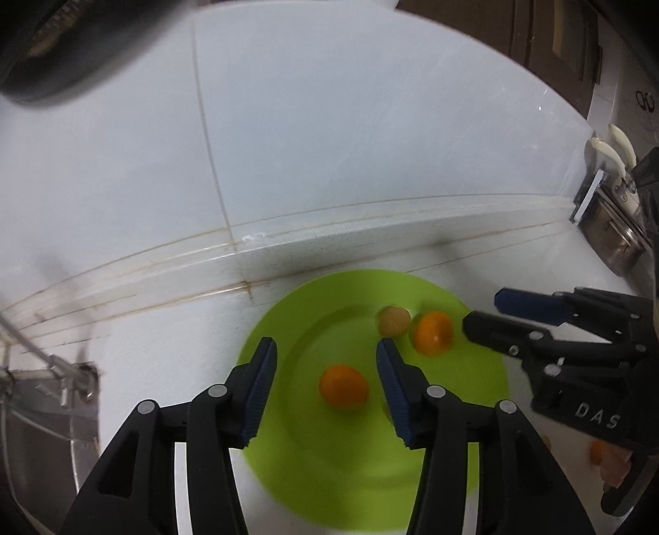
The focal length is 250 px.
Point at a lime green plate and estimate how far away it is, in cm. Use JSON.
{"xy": [358, 473], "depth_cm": 13.5}
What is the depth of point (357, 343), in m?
0.203
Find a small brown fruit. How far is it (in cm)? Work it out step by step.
Location: (394, 321)
Opposite edges: (376, 322), (411, 322)
Apparent size = 411 - 376 = 35 px
True size ≈ 3.0 cm
Distance = focal length * true size / apparent size = 250 * 3.0 / 35 = 21.4 cm
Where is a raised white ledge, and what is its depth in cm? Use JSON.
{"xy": [288, 255], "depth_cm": 23.8}
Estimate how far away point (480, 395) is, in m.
0.163
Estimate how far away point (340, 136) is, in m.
0.176
